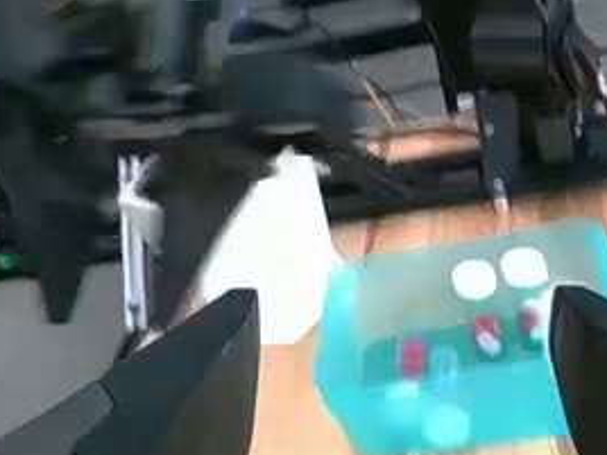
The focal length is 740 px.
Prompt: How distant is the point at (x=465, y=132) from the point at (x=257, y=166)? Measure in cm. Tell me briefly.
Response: Approximately 49 centimetres.

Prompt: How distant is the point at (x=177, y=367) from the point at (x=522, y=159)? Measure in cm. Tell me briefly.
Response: Approximately 59 centimetres.

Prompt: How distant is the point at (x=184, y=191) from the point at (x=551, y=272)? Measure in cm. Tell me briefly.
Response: Approximately 28 centimetres.

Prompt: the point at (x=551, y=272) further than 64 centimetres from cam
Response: No

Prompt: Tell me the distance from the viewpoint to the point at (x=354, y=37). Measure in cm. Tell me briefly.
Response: About 96 centimetres.

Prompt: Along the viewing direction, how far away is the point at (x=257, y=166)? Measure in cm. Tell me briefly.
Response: It's about 28 centimetres away.

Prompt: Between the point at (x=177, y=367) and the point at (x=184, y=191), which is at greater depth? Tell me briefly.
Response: The point at (x=184, y=191), by depth.

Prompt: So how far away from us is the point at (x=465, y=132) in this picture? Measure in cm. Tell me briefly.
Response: Somewhere near 74 centimetres.

